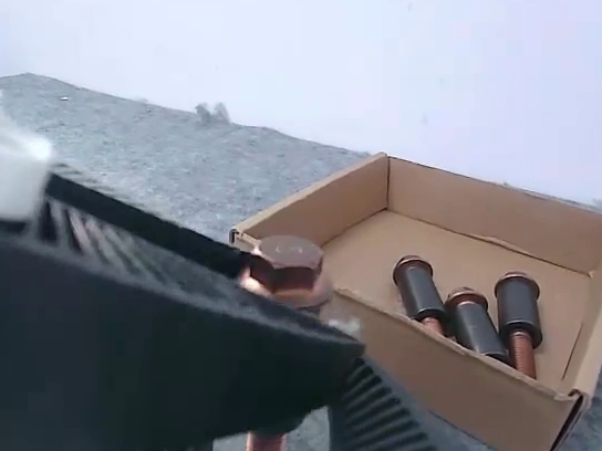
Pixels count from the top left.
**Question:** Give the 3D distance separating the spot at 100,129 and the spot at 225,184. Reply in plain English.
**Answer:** Roughly 17.1cm in a straight line.

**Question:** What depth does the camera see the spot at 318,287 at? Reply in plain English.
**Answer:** Its depth is about 9.7cm.

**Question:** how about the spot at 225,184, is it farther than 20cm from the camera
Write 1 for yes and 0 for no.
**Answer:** 1

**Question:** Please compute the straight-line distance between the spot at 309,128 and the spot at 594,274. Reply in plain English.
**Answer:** Somewhere around 27.8cm.

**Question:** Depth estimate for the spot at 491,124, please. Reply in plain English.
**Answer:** About 39.6cm from the camera.

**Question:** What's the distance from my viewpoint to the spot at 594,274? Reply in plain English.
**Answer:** It's about 27.6cm away.

